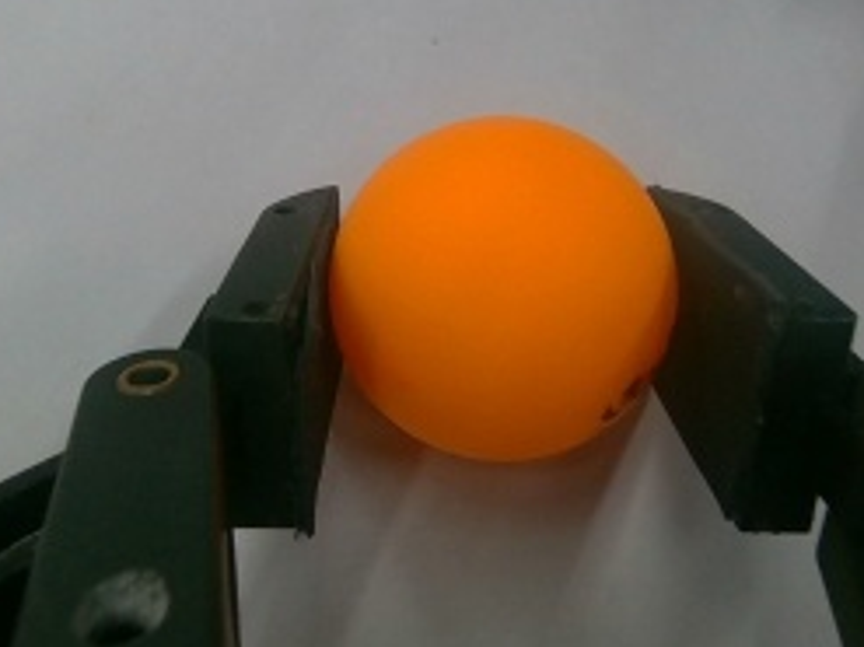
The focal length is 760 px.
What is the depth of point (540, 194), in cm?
7.0
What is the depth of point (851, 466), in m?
0.07
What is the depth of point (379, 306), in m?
0.07
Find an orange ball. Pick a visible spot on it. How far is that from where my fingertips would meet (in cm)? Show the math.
Where the fingertips would meet: at (480, 255), depth ≈ 11.2 cm
Orange ball: at (501, 264), depth ≈ 6.7 cm
Forward = object depth - fingertip depth = 6.7 - 11.2 = -4.5 cm
Right of the fingertips ≈ -0.2 cm
Down from the fingertips ≈ 0.0 cm
Total distance = sqrt(forward^2 + right^2 + down^2) = sqrt((-4.5)^2 + (-0.2)^2 + 0.0^2) = 4.5 cm
